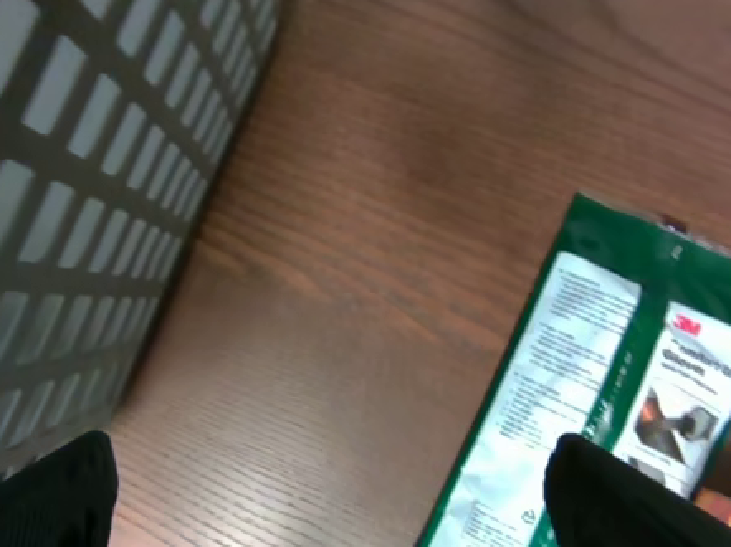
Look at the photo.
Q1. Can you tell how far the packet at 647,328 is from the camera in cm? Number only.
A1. 31.5

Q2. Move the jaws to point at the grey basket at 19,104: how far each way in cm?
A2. 7.5 left, 5.2 up

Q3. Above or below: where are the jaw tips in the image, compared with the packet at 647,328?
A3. Below.

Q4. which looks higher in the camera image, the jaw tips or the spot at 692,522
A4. The jaw tips.

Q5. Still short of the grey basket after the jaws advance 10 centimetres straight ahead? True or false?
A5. False.

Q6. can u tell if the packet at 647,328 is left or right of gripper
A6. right

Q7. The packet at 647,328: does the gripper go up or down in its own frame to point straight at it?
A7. down

